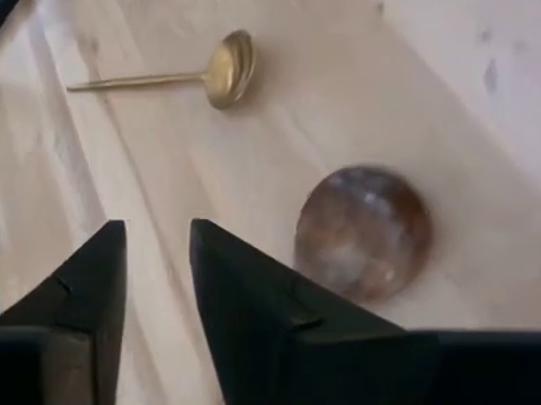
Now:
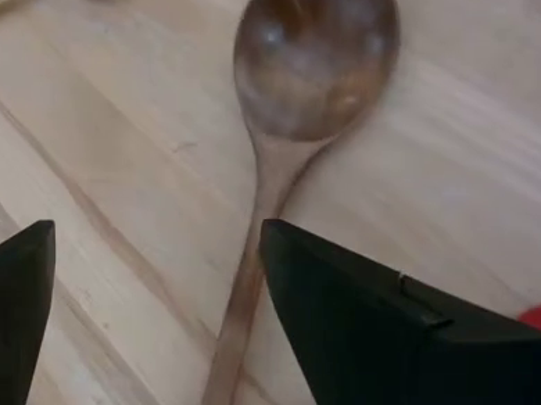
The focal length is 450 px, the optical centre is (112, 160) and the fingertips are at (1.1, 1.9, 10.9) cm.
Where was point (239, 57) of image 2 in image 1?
[307, 213]
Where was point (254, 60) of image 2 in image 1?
[319, 223]
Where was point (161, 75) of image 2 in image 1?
[249, 191]
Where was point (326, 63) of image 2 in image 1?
[364, 257]
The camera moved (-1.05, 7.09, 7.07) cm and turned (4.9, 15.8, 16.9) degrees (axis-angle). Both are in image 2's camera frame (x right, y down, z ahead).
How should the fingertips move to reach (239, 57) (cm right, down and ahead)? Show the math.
Same point in image 1: (307, 213)
Lens distortion: small
With the camera's turn undone = (307, 213) rotated by (-4.9, -15.8, -16.9) degrees = (187, 209)
Shift in y = 209 - 57 = 152 px
Pixels from centre = 209 - 160 = 49 px
Depth = (focal length * move down - pixels from centre * move ahead) / shift = (450 * 7.09 - 49 * 7.07) / 152 = (3190.5 - 346.43) / 152 = 2844.07 / 152 = 18.7 cm
Right of the camera = (x - centre x) * depth / focal length = (239 - 112) * 18.7 / 450 = 5.3 cm
Down from the camera = (y - centre y) * depth / focal length = (57 - 160) * 18.7 / 450 = -4.3 cm
From the fingertips = (right, down, depth) - fingertips = (5.3, -4.3, 18.7) - (1.1, 1.9, 10.9) = (4.2, -6.2, 7.8) cm
Between the fingers? no
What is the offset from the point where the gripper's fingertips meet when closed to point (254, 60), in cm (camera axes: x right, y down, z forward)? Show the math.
Same point in image 1: (319, 223)
Lens distortion: small
With the camera's turn undone = (319, 223) rotated by (-4.9, -15.8, -16.9) degrees = (199, 214)
Shift in y = 214 - 60 = 154 px
Pixels from centre = 214 - 160 = 54 px
Depth = (focal length * move down - pixels from centre * move ahead) / shift = (450 * 7.09 - 54 * 7.07) / 154 = (3190.5 - 381.78) / 154 = 2808.72 / 154 = 18.2 cm
Right of the camera = (x - centre x) * depth / focal length = (254 - 112) * 18.2 / 450 = 5.7 cm
Down from the camera = (y - centre y) * depth / focal length = (60 - 160) * 18.2 / 450 = -4.0 cm
From the fingertips = (right, down, depth) - fingertips = (5.7, -4.0, 18.2) - (1.1, 1.9, 10.9) = (4.6, -5.9, 7.3) cm
Between the fingers? no
